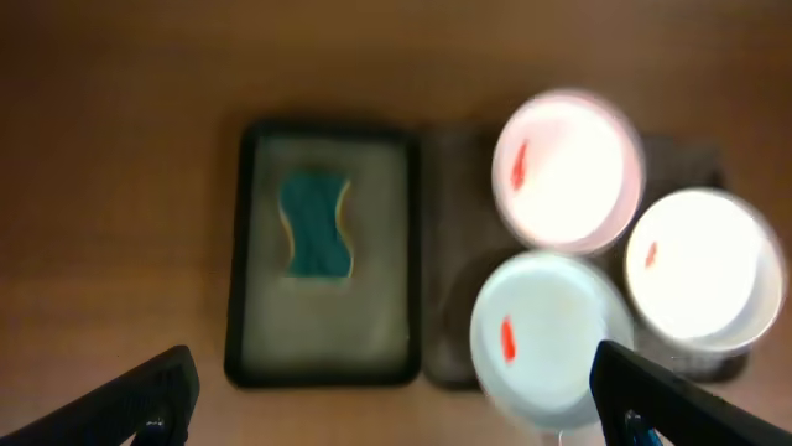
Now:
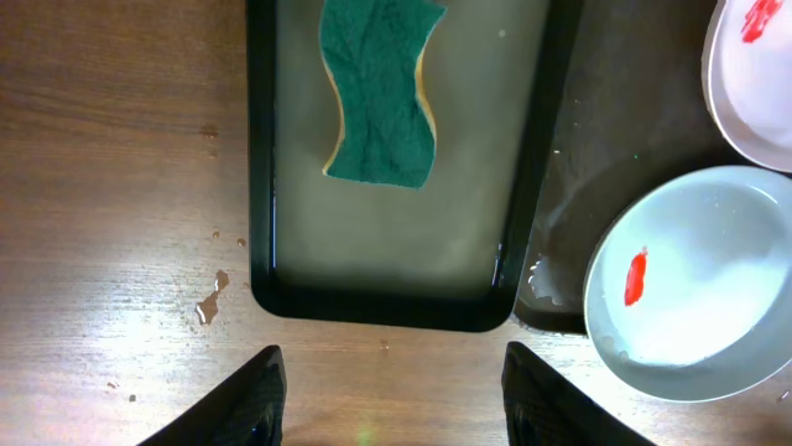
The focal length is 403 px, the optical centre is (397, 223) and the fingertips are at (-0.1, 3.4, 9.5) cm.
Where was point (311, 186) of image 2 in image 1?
[270, 295]
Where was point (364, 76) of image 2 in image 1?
[305, 218]
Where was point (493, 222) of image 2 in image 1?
[400, 311]
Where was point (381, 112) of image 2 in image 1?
[315, 237]
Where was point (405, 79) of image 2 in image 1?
[329, 219]
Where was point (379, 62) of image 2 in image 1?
[313, 211]
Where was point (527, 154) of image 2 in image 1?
[412, 262]
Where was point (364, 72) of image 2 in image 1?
[304, 216]
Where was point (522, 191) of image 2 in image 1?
[414, 286]
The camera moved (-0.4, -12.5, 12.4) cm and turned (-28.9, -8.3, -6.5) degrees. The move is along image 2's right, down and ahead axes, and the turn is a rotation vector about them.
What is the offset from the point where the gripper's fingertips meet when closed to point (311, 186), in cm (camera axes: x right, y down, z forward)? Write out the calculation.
Same point in image 1: (270, 295)
Lens distortion: small
With the camera's turn undone = (270, 295) rotated by (28.9, 8.3, 6.5) degrees = (333, 75)
Shift in y = 75 - 186 = -111 px
Pixels from centre = 75 - 223 = -148 px
Depth = (focal length * move down - pixels from centre * move ahead) / shift = (403 * (-12.5) - (-148) * 12.4) / (-111) = (-5037.5 - (-1835.2)) / (-111) = -3202.3 / (-111) = 28.8 cm
Right of the camera = (x - centre x) * depth / focal length = (311 - 397) * 28.8 / 403 = -6.1 cm
Down from the camera = (y - centre y) * depth / focal length = (186 - 223) * 28.8 / 403 = -2.6 cm
From the fingertips = (right, down, depth) - fingertips = (-6.1, -2.6, 28.8) - (-0.1, 3.4, 9.5) = (-6.0, -6.0, 19.3) cm
Between the fingers? no
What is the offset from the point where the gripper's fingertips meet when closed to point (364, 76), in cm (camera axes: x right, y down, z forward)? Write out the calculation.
Same point in image 1: (305, 218)
Lens distortion: small
With the camera's turn undone = (305, 218) rotated by (28.9, 8.3, 6.5) degrees = (371, -12)
Shift in y = -12 - 76 = -88 px
Pixels from centre = -12 - 223 = -235 px
Depth = (focal length * move down - pixels from centre * move ahead) / shift = (403 * (-12.5) - (-235) * 12.4) / (-88) = (-5037.5 - (-2914)) / (-88) = -2123.5 / (-88) = 24.1 cm
Right of the camera = (x - centre x) * depth / focal length = (364 - 397) * 24.1 / 403 = -2.0 cm
Down from the camera = (y - centre y) * depth / focal length = (76 - 223) * 24.1 / 403 = -8.8 cm
From the fingertips = (right, down, depth) - fingertips = (-2.0, -8.8, 24.1) - (-0.1, 3.4, 9.5) = (-1.9, -12.2, 14.6) cm
Between the fingers? no
